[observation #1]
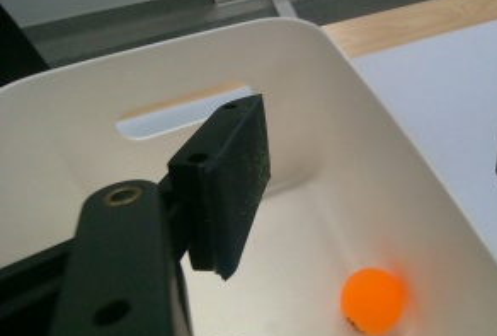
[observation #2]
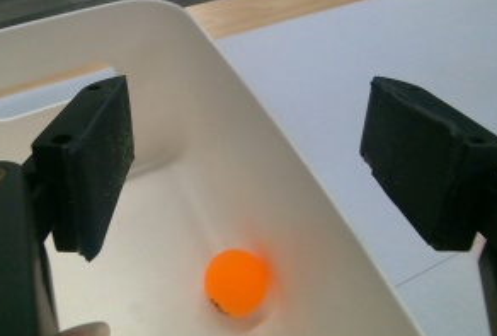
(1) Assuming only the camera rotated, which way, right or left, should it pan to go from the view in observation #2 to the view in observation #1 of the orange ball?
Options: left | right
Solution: left
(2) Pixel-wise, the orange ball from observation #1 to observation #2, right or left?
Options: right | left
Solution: left
